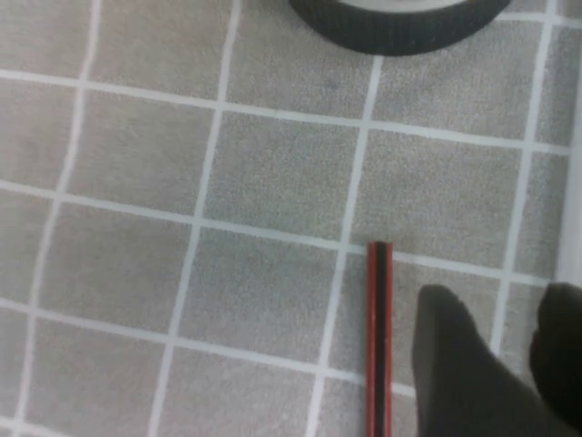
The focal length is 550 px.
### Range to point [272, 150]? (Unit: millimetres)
Somewhere near 183 millimetres.

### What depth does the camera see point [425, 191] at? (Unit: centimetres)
The camera is 17.3 centimetres from point [425, 191].

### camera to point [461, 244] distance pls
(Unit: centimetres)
It's roughly 17.0 centimetres from the lens.

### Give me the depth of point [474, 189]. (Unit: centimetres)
Around 17.0 centimetres.

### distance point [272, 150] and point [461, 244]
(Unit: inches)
My estimate is 2.6 inches.

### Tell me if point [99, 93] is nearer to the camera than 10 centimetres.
nope

